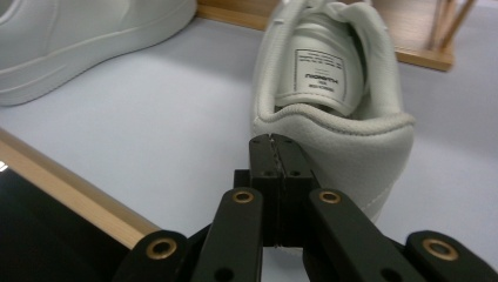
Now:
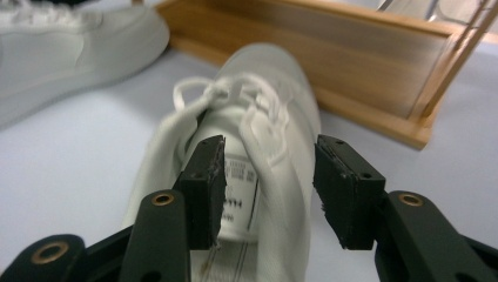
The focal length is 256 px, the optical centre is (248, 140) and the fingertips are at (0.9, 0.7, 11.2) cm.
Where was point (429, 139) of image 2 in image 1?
[454, 61]
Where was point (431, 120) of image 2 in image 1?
[451, 50]
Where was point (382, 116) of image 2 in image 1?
[407, 48]
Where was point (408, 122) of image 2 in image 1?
[431, 52]
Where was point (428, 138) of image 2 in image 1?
[452, 62]
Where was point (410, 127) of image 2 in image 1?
[434, 54]
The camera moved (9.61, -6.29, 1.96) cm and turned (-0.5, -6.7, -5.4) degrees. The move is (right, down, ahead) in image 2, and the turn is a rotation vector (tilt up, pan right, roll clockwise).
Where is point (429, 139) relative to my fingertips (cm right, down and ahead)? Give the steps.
Match in image 1: (454, 61)
Lens distortion: small
Corrected for the turn = (454, 61) rotated by (0.5, 6.7, 5.4) degrees = (517, 73)
Shift in x = 517 - 429 = 88 px
Pixels from centre = 517 - 248 = 269 px
Depth = (focal length * move right - pixels from centre * move ahead) / shift = (256 * 9.61 - 269 * 1.96) / 88 = (2460.16 - 527.24) / 88 = 1932.92 / 88 = 22.0 cm
Right of the camera = (x - centre x) * depth / focal length = (429 - 248) * 22.0 / 256 = 15.6 cm
Down from the camera = (y - centre y) * depth / focal length = (139 - 140) * 22.0 / 256 = -0.1 cm
From the fingertips = (right, down, depth) - fingertips = (15.6, -0.1, 22.0) - (0.9, 0.7, 11.2) = (14.7, -0.8, 10.8) cm
Between the fingers? no
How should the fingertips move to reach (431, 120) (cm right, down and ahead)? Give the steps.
Match in image 1: (451, 50)
Lens distortion: small
Corrected for the turn = (451, 50) rotated by (0.5, 6.7, 5.4) degrees = (515, 60)
Shift in x = 515 - 431 = 84 px
Pixels from centre = 515 - 248 = 267 px
Depth = (focal length * move right - pixels from centre * move ahead) / shift = (256 * 9.61 - 267 * 1.96) / 84 = (2460.16 - 523.32) / 84 = 1936.84 / 84 = 23.1 cm
Right of the camera ≈ 16.7 cm
Down from the camera ≈ -1.8 cm
From the fingertips = (right, down, depth) - fingertips = (16.7, -1.8, 23.1) - (0.9, 0.7, 11.2) = (15.8, -2.5, 11.9) cm
Between the fingers? no
